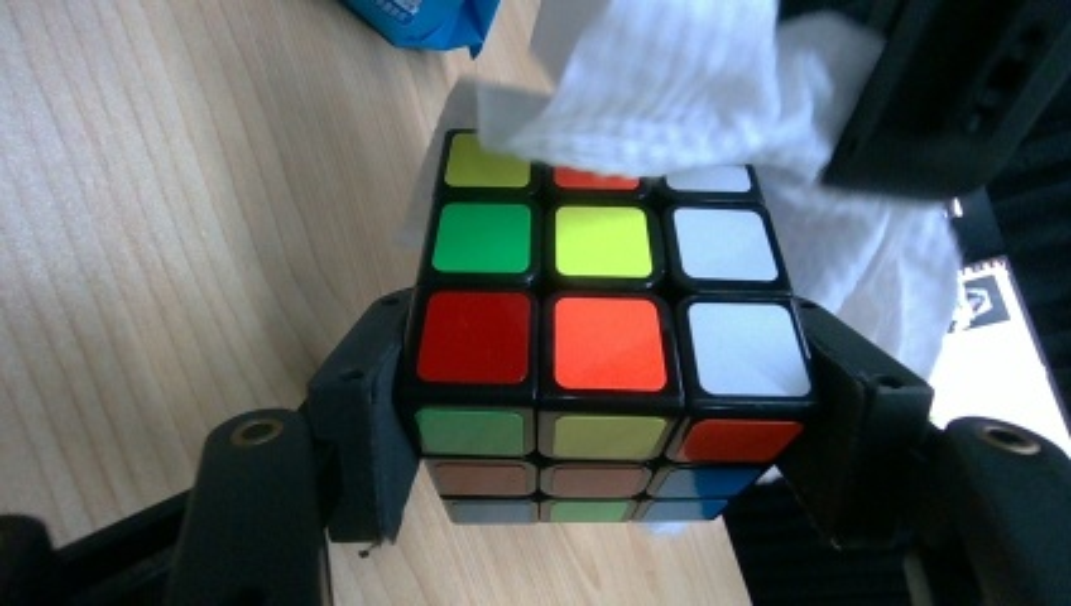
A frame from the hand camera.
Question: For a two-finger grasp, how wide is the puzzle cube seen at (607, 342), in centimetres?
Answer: 4.9 cm

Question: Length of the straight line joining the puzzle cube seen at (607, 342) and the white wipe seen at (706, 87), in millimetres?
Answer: 49 mm

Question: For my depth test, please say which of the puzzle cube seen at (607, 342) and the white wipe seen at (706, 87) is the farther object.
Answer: the white wipe

